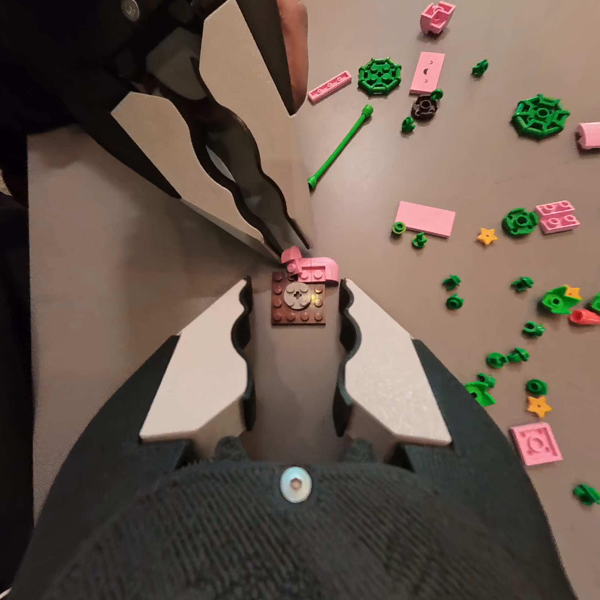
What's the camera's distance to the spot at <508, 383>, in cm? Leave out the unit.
14
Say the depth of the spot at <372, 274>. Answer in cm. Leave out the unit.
16
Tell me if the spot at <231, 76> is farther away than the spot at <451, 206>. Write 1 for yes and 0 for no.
0
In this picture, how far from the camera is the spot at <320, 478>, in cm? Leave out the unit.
5
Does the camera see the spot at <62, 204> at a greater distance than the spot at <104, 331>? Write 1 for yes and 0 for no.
1
